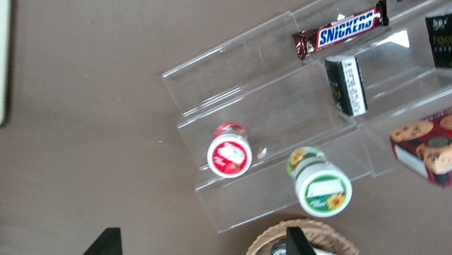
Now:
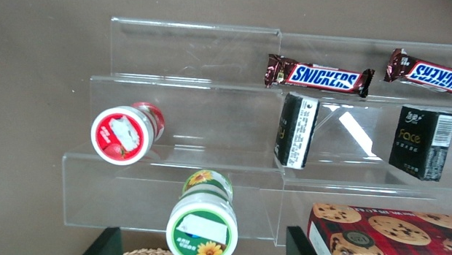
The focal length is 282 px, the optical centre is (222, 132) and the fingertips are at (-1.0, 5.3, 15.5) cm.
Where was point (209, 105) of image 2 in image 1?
[269, 100]
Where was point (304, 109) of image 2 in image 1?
[347, 68]
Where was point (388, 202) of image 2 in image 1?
[450, 101]
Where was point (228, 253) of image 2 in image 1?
[349, 196]
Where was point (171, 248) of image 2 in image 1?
[309, 210]
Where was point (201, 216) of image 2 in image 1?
[319, 181]
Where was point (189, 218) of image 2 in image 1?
[311, 186]
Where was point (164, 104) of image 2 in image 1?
[236, 117]
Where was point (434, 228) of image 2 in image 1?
out of view
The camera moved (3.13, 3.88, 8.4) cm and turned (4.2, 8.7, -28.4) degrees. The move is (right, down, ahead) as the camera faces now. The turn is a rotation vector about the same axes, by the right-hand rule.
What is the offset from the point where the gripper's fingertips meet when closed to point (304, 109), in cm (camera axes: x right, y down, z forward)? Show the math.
Match in image 1: (347, 68)
Lens distortion: small
Without the rotation = (347, 68) rotated by (-4.2, -8.7, 28.4) degrees = (309, 144)
Disparity in y = 144 − 109 = 35 px
Pixels from centre = 144 − 132 = 12 px
Depth = (focal length × move down − pixels from centre × move ahead) ÷ disparity = (282 × 3.88 − 12 × 8.4) ÷ 35 = (1094.16 − 100.8) ÷ 35 = 993.36 ÷ 35 = 28.4 cm
Right of the camera = (x − centre x) × depth ÷ focal length = (304 − 222) × 28.4 ÷ 282 = 8.3 cm
Down from the camera = (y − centre y) × depth ÷ focal length = (109 − 132) × 28.4 ÷ 282 = -2.3 cm
From the fingertips = (right, down, depth) − fingertips = (8.3, -2.3, 28.4) − (-1.0, 5.3, 15.5) = (9.3, -7.6, 12.9) cm
Between the fingers? no
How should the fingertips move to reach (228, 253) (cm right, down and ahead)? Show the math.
Match in image 1: (349, 196)
Lens distortion: small
Without the rotation = (349, 196) rotated by (-4.2, -8.7, 28.4) degrees = (256, 256)
Disparity in x = 256 − 228 = 28 px
Pixels from centre = 256 − 222 = 34 px
Depth = (focal length × move right − pixels from centre × move ahead) ÷ disparity = (282 × 3.13 − 34 × 8.4) ÷ 28 = (882.66 − 285.6) ÷ 28 = 597.06 ÷ 28 = 21.3 cm
Right of the camera = (x − centre x) × depth ÷ focal length = (228 − 222) × 21.3 ÷ 282 = 0.5 cm
Down from the camera = (y − centre y) × depth ÷ focal length = (253 − 132) × 21.3 ÷ 282 = 9.1 cm
From the fingertips = (right, down, depth) − fingertips = (0.5, 9.1, 21.3) − (-1.0, 5.3, 15.5) = (1.5, 3.8, 5.8) cm
Between the fingers? no
